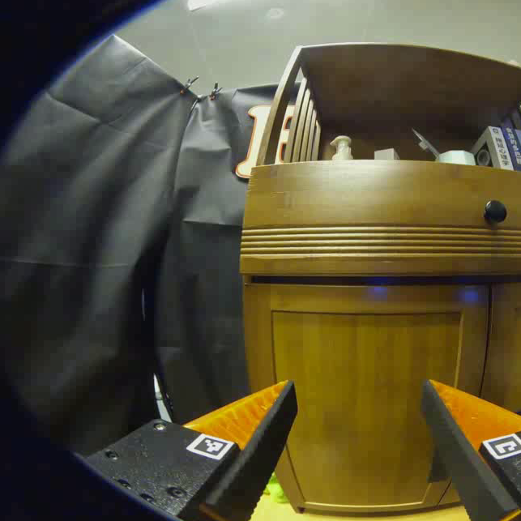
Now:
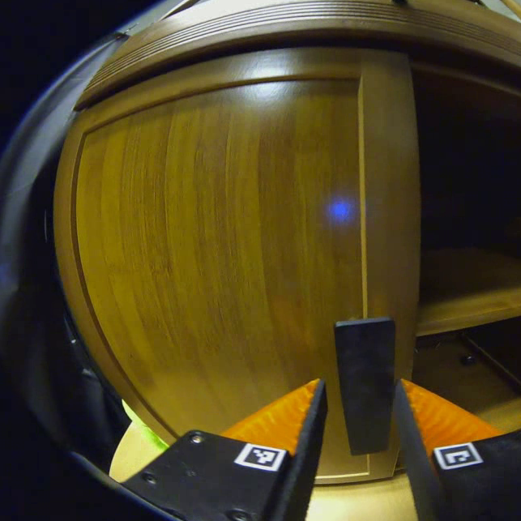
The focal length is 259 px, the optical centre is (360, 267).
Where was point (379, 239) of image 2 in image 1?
hidden
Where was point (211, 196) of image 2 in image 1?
[383, 376]
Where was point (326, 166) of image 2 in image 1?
[440, 363]
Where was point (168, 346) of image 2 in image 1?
[334, 438]
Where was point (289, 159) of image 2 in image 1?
[424, 360]
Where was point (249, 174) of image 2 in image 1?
[404, 367]
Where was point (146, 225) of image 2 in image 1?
[340, 385]
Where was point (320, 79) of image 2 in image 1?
[441, 314]
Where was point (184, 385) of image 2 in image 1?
[332, 457]
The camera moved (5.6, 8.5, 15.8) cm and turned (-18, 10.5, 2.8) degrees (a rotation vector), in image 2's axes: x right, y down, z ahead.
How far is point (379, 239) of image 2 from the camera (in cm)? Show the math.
Match in image 1: hidden, so can't triangulate
Estimated depth ≈ 13.7 cm
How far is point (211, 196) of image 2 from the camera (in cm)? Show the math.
Match in image 1: (383, 376)
Lens distortion: too large to triangulate
Estimated depth ≈ 11.2 cm
